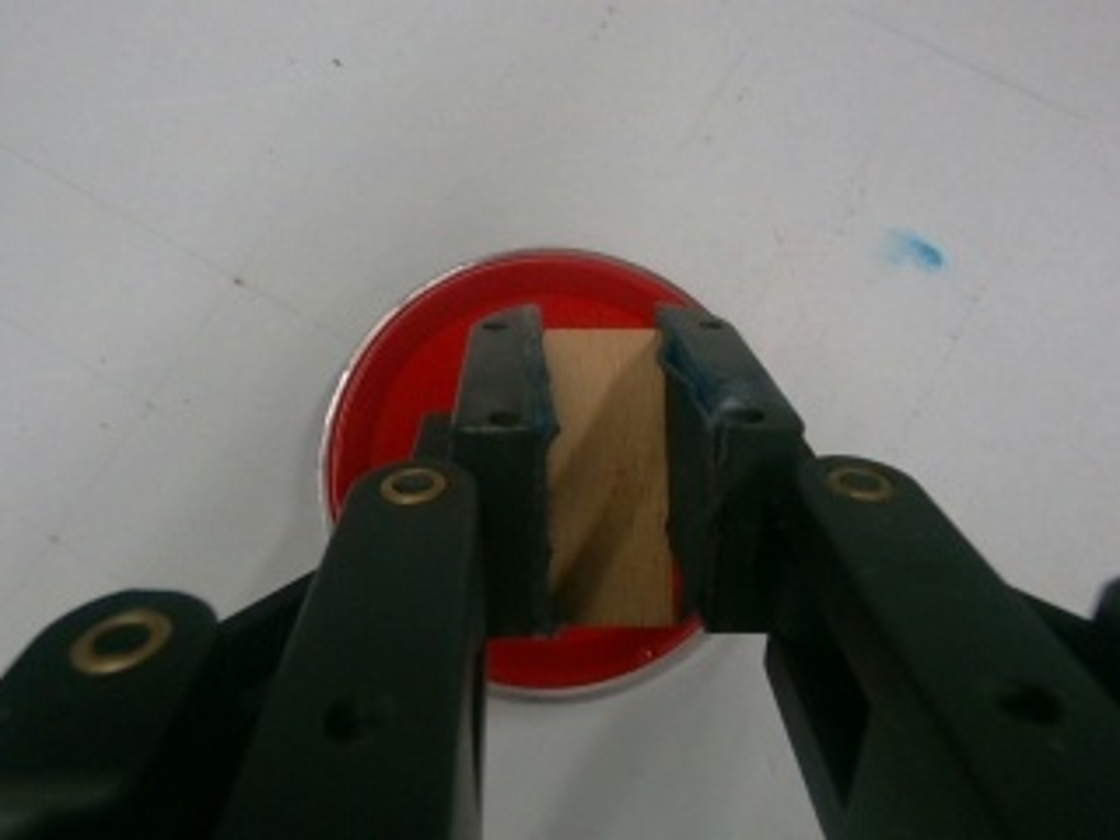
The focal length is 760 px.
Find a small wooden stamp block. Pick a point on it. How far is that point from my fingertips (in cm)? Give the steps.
Where the fingertips would meet: pixel (590, 387), depth ≈ 10.8 cm
Small wooden stamp block: pixel (614, 474), depth ≈ 10.0 cm
Ahead = object depth - fingertip depth = 10.0 - 10.8 = -0.8 cm
Right of the fingertips ≈ 0.3 cm
Down from the fingertips ≈ 1.2 cm
Straight-line distance = sqrt(ahead^2 + right^2 + down^2) = sqrt((-0.8)^2 + 0.3^2 + 1.2^2) = 1.5 cm
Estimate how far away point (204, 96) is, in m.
0.162
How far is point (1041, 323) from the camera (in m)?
0.152
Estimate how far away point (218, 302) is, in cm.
15.3
